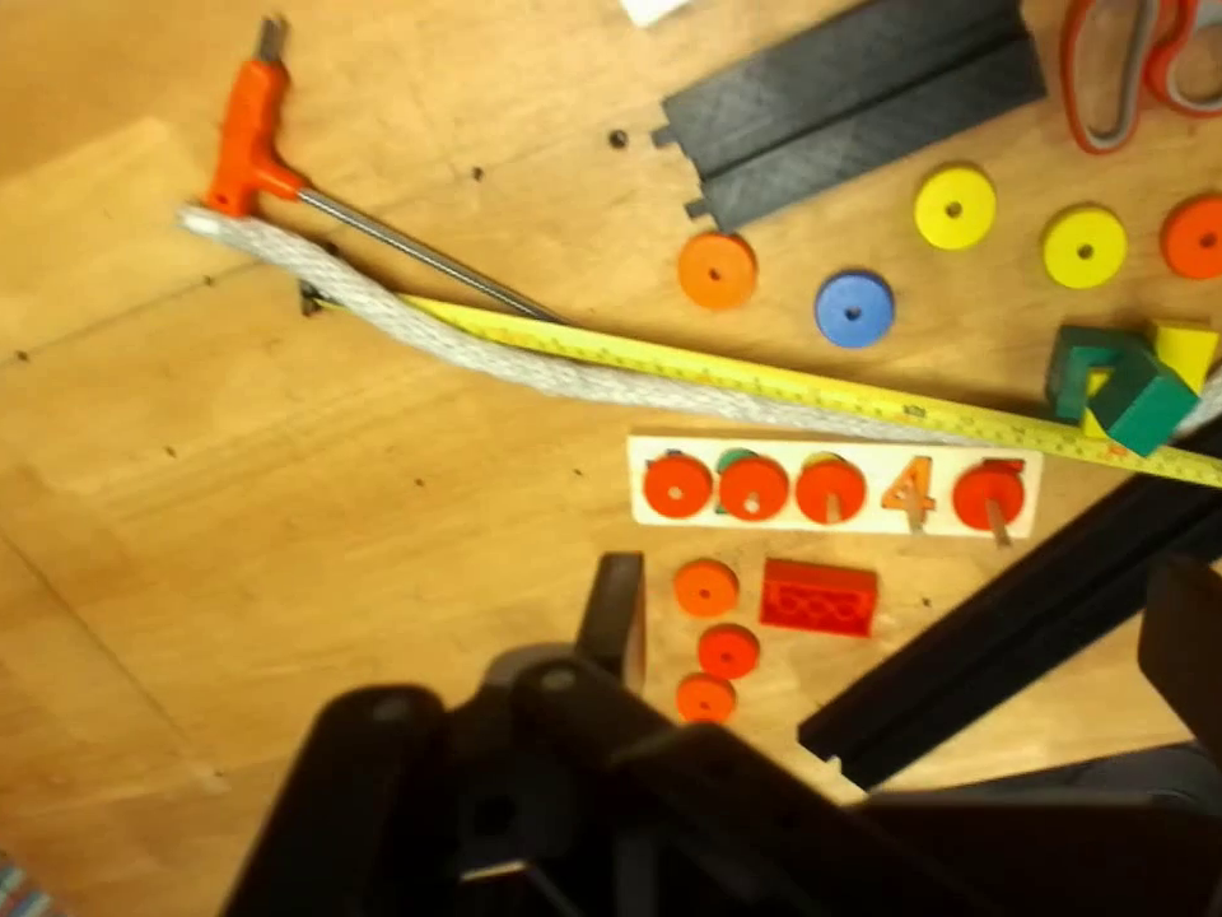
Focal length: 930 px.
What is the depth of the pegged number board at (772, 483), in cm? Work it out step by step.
True size ≈ 21.5 cm
Opposite edges: (630, 479), (1036, 493)
Apparent size = √((1036 - 630)² + (493 - 479)²) = 406 px
Depth = focal length · true size / apparent size = 930 · 21.5 / 406 = 49.2 cm
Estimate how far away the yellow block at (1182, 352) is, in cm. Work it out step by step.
True size ≈ 3.1 cm
Opposite edges: (1153, 340), (1211, 364)
Apparent size = √((1211 - 1153)² + (364 - 340)²) = 63 px
Depth = focal length · true size / apparent size = 930 · 3.1 / 63 = 45.8 cm
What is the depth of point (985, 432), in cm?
45.7
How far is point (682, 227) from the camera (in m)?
0.45
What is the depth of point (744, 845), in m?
0.08
